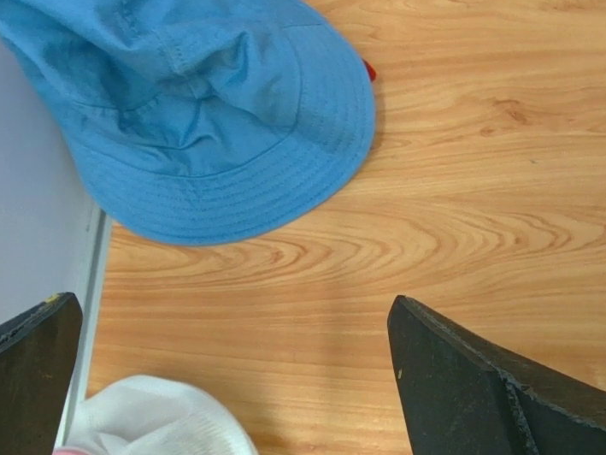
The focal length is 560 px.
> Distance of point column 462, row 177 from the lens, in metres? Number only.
0.364
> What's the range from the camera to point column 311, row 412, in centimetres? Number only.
34.2
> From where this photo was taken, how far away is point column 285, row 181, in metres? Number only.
0.388
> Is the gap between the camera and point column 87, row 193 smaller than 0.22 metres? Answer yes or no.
no
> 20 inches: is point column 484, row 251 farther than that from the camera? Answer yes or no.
no
